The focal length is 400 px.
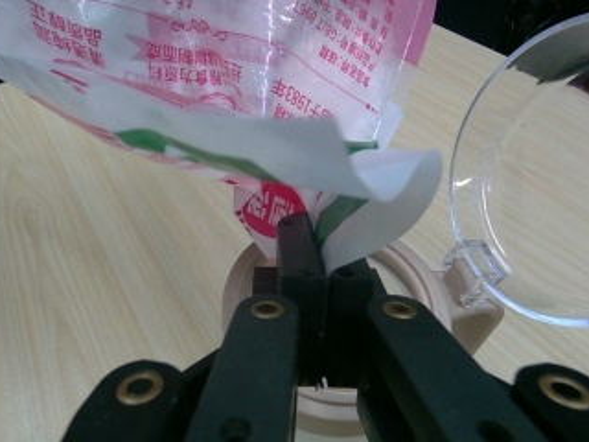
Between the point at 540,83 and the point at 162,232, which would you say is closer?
the point at 540,83

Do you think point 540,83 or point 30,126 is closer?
point 540,83

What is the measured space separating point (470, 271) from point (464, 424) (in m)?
0.101

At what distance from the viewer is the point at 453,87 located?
0.429 metres

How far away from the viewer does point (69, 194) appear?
29.7 cm

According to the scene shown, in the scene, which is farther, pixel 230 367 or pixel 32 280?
pixel 32 280

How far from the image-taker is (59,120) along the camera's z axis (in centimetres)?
35.8

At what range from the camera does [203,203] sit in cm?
29.7

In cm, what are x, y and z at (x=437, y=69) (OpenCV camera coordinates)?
(15.9, -17.0, 45.4)

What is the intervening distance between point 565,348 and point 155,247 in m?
0.258

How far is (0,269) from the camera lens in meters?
0.249

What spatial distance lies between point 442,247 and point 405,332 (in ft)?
0.746

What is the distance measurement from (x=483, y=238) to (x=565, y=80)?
5.5cm

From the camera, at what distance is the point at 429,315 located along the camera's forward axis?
75 millimetres

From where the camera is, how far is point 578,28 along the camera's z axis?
10.8 cm

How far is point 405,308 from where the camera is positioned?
0.077 meters

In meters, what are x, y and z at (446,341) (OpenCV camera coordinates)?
(0.025, 0.020, 0.067)
